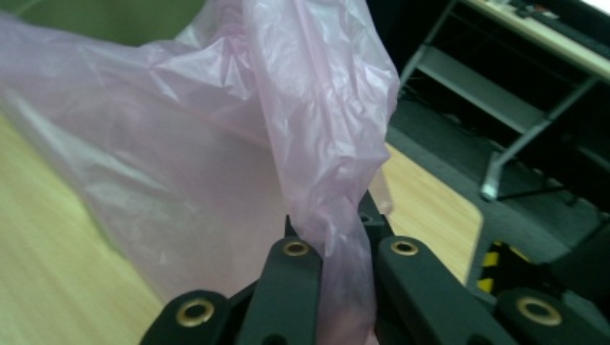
1. Camera distance of the spot at pixel [35, 319] in centimeters? Roughly is fine. Just the number.
23
2. Find the depth of the spot at pixel [350, 224]. [centimeters] Roughly is fine. Just the number.
7
3. Which one is farther, camera-wise: the spot at pixel [423, 109] or the spot at pixel [512, 278]?
spot at pixel [423, 109]
4. At what distance from the camera does the spot at pixel [501, 164] appear in centimeters? Roughly is fine. Just the number.
182
